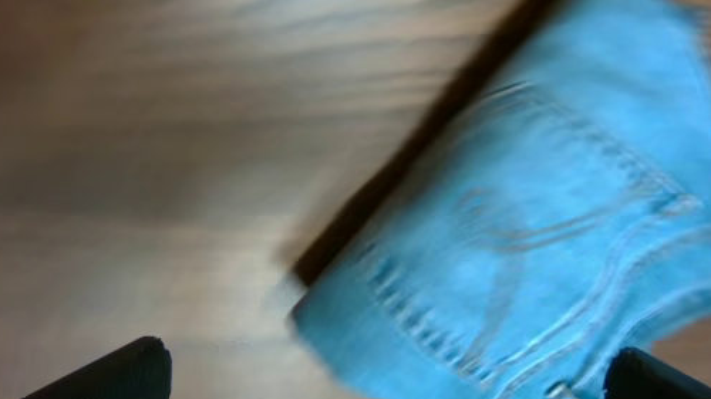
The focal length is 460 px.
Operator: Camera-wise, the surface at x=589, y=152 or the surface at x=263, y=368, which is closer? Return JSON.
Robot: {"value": "surface at x=589, y=152"}
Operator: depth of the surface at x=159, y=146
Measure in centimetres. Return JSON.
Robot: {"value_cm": 20.2}
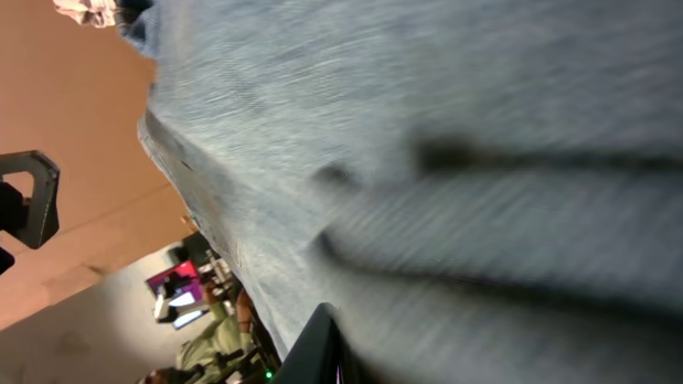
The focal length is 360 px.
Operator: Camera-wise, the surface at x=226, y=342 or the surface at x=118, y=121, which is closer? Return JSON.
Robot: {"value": "surface at x=118, y=121"}
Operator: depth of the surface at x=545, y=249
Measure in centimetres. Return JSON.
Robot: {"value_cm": 5.2}
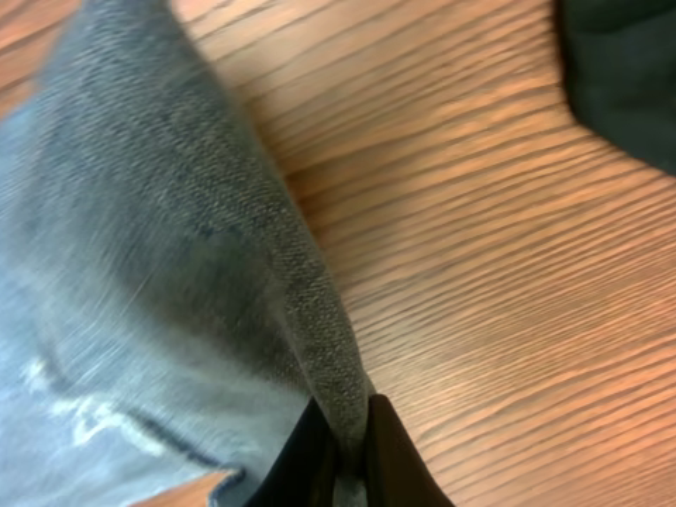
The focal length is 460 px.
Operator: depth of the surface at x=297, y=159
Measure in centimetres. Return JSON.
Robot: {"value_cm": 20.4}
